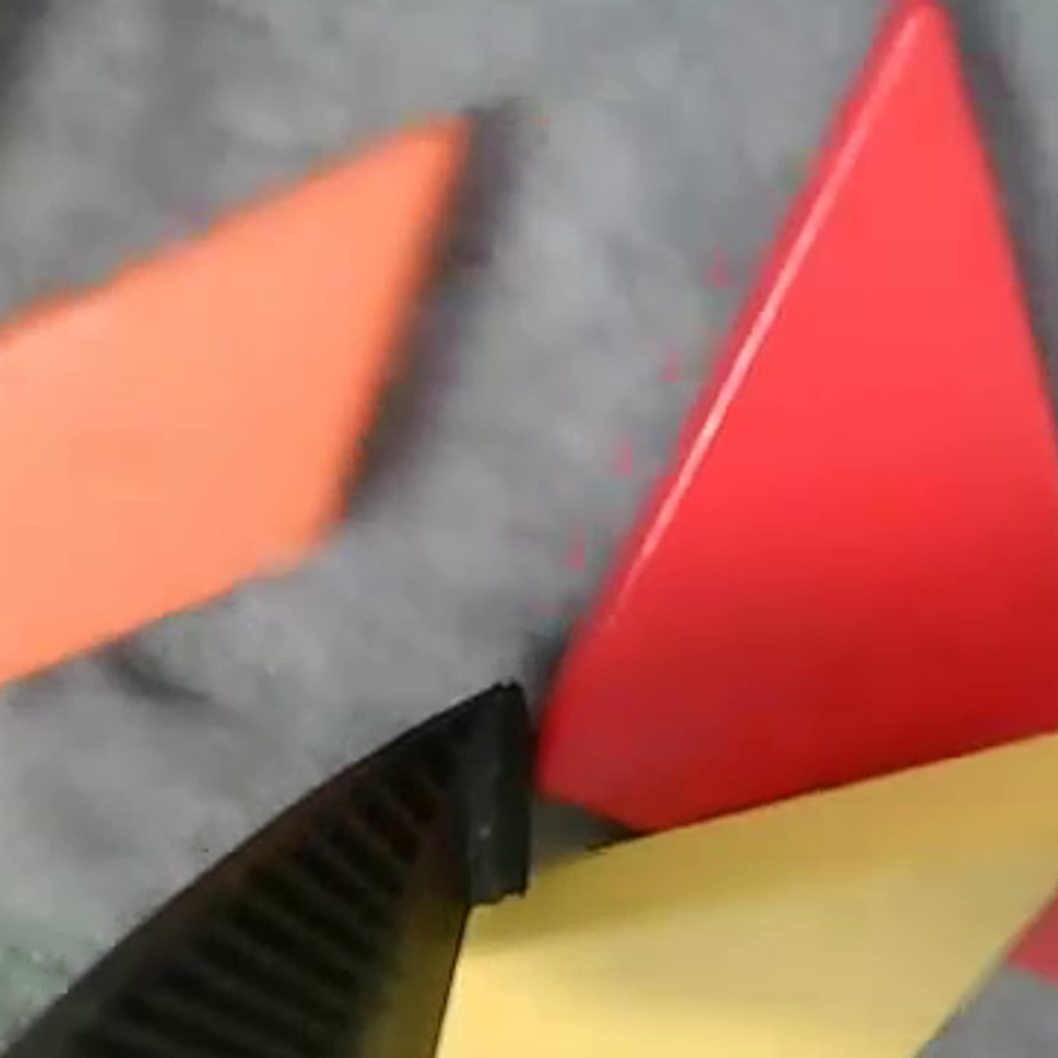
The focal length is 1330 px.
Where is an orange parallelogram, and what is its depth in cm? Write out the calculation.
Position in the image: (130, 468)
Opposite edges: (88, 288), (232, 588)
Span in pixels = √((232 − 88)² + (588 − 288)²) = 333 px
Actual span ≈ 2.7 cm
Distance = focal length × actual span / span in pixels = 1330 × 2.7 / 333 = 10.8 cm
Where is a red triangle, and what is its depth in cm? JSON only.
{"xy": [880, 495], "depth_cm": 11.0}
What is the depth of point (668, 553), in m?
0.11
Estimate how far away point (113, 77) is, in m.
0.10
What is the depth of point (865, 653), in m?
0.12
